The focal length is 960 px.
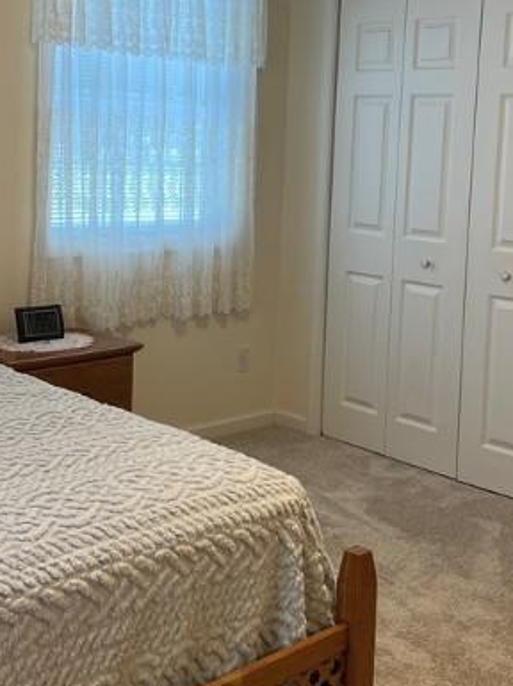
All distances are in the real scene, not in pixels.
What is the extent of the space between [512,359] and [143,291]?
58.8 inches

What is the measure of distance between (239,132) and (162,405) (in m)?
1.22

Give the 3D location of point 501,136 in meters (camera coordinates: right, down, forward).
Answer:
(0.95, -0.80, 3.65)

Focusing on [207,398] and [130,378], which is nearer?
[130,378]

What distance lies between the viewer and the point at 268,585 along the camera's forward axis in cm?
199

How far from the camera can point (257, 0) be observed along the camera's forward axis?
13.4ft

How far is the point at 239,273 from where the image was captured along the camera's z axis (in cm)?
430

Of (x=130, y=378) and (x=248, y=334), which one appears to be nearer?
(x=130, y=378)

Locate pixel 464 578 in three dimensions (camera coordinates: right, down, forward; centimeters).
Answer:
(65, 72, 312)

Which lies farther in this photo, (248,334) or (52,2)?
(248,334)

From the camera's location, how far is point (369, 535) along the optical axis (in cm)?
340

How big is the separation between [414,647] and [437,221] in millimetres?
1815

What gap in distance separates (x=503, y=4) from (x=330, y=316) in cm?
157

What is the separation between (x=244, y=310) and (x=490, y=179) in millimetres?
1294

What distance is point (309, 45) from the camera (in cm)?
424

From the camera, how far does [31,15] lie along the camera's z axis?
3436mm

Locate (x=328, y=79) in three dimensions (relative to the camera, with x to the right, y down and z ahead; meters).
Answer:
(0.32, -1.18, 4.19)

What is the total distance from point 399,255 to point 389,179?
0.33 metres

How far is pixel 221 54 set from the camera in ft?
13.0

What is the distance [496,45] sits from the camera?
361 cm

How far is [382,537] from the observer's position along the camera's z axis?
3.39 metres

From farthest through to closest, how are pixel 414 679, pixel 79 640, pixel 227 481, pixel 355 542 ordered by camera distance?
pixel 355 542 > pixel 414 679 > pixel 227 481 > pixel 79 640

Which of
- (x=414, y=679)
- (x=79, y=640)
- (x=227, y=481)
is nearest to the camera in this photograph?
(x=79, y=640)
